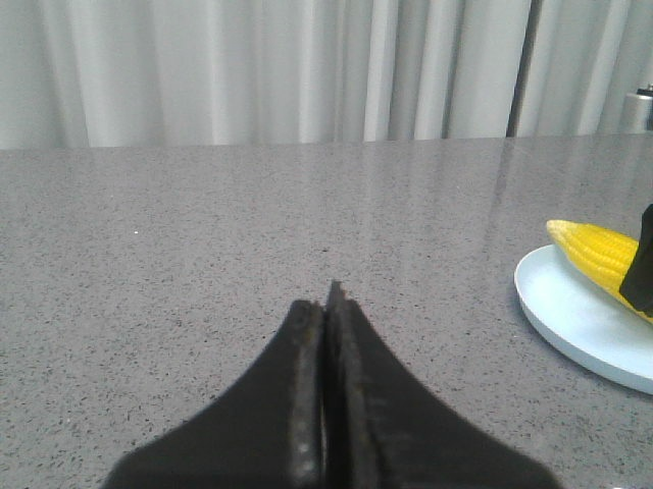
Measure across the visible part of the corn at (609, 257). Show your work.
Physical size ≈ 4.7 cm
Edge pixels: (592, 281), (626, 236)
Size in the image = √((626 − 592)² + (281 − 236)²) = 56 px
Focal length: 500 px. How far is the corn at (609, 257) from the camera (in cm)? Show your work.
Depth = focal length × physical size ÷ size in the image = 500 × 4.7 ÷ 56 = 42.0 cm
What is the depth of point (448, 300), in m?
0.409
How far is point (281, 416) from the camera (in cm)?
7.0
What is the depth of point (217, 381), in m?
0.322
